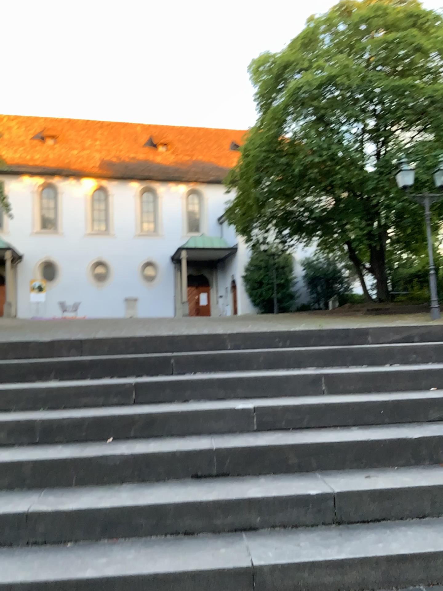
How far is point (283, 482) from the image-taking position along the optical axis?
2.40 metres

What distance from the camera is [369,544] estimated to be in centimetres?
203

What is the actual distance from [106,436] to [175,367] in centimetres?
88

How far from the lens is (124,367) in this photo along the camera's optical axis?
354cm

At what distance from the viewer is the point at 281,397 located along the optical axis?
3.17 m

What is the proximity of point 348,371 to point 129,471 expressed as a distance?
1.64 m

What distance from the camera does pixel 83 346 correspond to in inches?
151

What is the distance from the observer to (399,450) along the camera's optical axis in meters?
2.65

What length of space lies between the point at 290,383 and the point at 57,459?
1.53m

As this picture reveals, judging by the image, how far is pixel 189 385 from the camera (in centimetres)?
332

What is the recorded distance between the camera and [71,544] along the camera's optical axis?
2131 millimetres

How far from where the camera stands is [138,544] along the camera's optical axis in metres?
2.11

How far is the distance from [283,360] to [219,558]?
71.8 inches

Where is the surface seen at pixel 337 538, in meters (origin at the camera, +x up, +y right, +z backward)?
(-1.06, 0.49, -2.10)

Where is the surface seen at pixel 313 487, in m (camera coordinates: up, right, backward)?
(-0.94, 0.44, -2.34)

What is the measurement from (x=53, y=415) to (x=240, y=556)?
150 centimetres

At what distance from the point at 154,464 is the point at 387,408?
4.71 feet

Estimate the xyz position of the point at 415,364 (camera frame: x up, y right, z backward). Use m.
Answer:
(-0.53, 1.35, -3.44)
